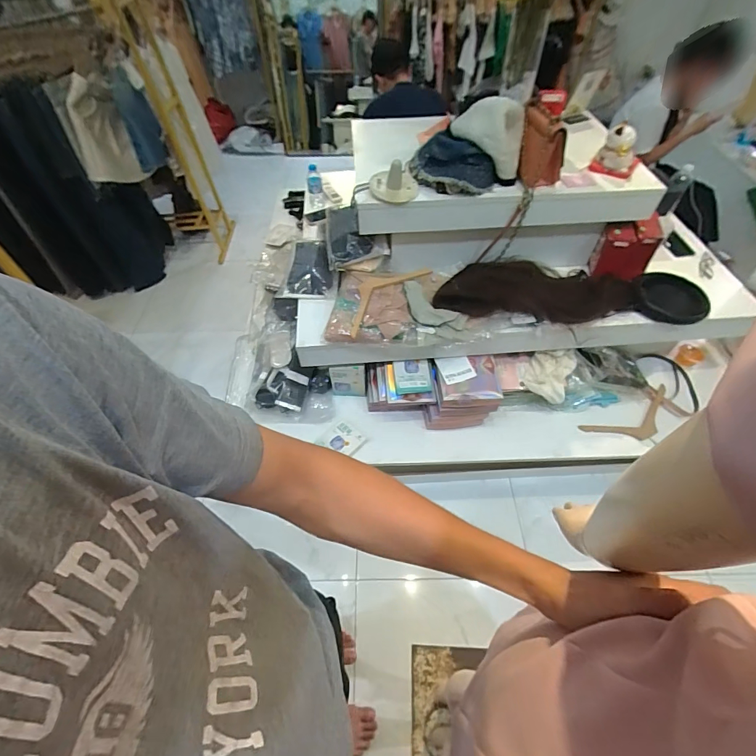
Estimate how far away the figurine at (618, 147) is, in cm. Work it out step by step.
Endpoints: (631, 126), (609, 169)
Actual span: about 12.3 cm
Span in the image = sqrt((631 - 609)^2 + (169 - 126)^2) = 48 px
Focal length: about 390 px
Distance from the camera = focal length * actual span / span in the image = 390 * 12.3 / 48 = 99.9 cm
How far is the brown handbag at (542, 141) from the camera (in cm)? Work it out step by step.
Endpoints: (537, 105), (528, 188)
Actual span: about 20.5 cm
Span in the image = sqrt((537 - 528)^2 + (188 - 105)^2) = 83 px
Distance from the camera = focal length * actual span / span in the image = 390 * 20.5 / 83 = 96.3 cm
